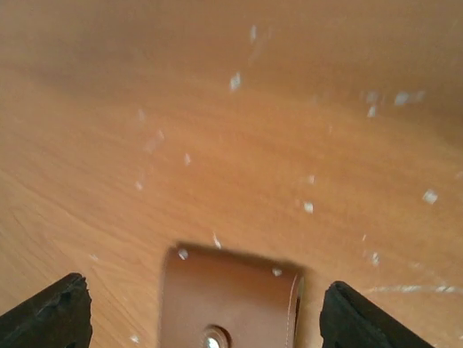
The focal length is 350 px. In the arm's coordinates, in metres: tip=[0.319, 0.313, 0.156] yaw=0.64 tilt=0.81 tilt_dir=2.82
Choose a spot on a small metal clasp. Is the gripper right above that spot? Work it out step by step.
Small metal clasp: pixel (212, 344)
Going straight down, the gripper lands at: (329, 253)
Error right in the image ≈ -0.073 m
Error up in the image ≈ -0.060 m
Image right, in the arm's axes = (cos(yaw), sin(yaw)) = (cos(0.64), sin(0.64)) = (0.802, 0.597)
Image up, in the arm's axes = (-sin(yaw), cos(yaw)) = (-0.597, 0.802)
Move = error right × image right + error up × image up = -0.073 × (0.802, 0.597) + (-0.060) × (-0.597, 0.802) = (-0.023, -0.092) m
Target = tip + move = (0.319, 0.313) + (-0.023, -0.092) = (0.296, 0.221) m
Distance to move = √((-0.023)² + (-0.092)²) = 0.095 m
Lined up (within 0.02 m)? 0.095 ≥ 0.02, so no
